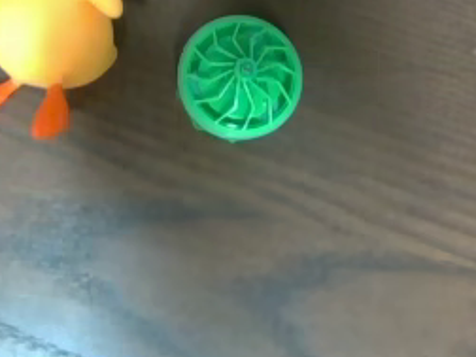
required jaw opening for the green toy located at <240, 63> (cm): 5.0
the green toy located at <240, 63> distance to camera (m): 0.249
